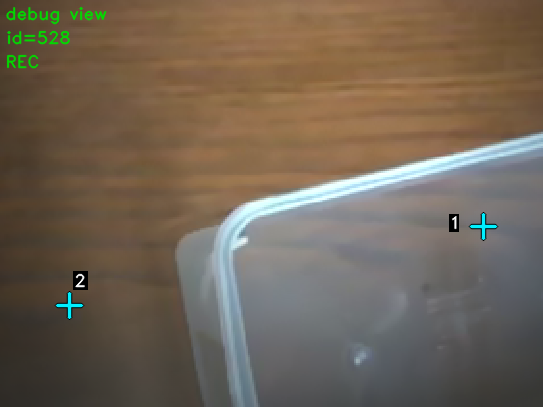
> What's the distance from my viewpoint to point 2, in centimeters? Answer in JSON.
{"estimate_cm": 32.7}
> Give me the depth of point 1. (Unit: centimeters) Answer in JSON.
{"estimate_cm": 41.7}
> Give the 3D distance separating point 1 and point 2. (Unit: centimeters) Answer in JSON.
{"estimate_cm": 22.5}
